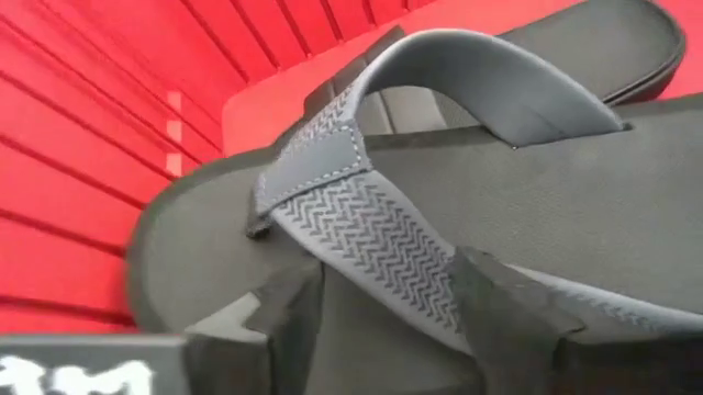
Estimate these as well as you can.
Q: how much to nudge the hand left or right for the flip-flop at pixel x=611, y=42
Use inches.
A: 5.4 in right.
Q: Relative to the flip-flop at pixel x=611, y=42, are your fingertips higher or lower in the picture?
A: Lower.
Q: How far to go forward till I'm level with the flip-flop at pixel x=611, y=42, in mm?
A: 124 mm.
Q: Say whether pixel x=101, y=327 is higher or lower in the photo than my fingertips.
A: Lower.
